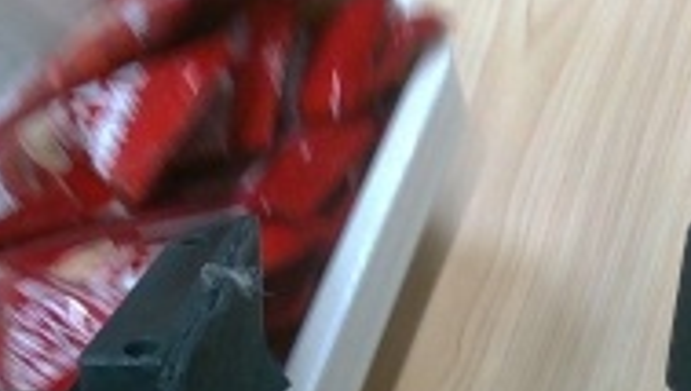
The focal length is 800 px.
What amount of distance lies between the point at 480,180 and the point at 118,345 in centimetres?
15.2

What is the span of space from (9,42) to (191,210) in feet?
0.388

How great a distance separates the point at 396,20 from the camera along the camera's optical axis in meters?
0.164

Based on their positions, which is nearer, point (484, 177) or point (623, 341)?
point (623, 341)

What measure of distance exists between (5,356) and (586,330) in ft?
0.394

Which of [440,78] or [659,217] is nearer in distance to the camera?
[440,78]

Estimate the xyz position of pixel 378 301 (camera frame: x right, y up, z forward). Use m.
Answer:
(0.006, -0.020, 0.149)

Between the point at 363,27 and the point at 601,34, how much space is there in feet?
0.323

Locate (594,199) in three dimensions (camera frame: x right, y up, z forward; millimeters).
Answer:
(63, -1, 196)

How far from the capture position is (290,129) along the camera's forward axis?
0.153m

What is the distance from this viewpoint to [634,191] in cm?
19.3

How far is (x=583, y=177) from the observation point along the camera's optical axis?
202 mm

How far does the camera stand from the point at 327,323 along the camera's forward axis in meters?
0.127

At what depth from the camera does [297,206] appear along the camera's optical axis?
144mm

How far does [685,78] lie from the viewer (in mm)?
206

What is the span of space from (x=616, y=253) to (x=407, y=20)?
74 mm

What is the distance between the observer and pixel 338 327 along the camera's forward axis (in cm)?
12.7

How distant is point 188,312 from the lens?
0.080 metres

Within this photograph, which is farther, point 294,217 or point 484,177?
point 484,177

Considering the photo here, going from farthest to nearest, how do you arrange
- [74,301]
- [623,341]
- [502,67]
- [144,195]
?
[502,67]
[623,341]
[144,195]
[74,301]

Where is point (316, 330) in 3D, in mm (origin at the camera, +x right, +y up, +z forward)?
(-5, -22, 126)

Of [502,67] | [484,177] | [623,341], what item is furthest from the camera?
[502,67]

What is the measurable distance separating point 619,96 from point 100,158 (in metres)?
0.134
